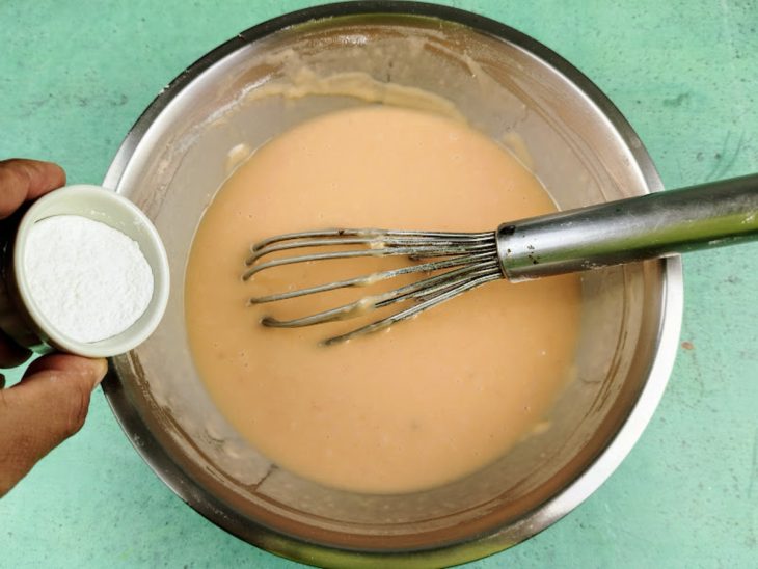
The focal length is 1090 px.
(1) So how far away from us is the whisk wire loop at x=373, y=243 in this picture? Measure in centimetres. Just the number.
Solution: 48.0
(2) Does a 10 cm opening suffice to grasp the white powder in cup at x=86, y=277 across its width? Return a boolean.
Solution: true
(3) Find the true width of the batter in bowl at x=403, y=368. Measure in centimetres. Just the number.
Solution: 17.7
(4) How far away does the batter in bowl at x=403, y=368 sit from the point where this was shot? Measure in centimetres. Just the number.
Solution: 49.1
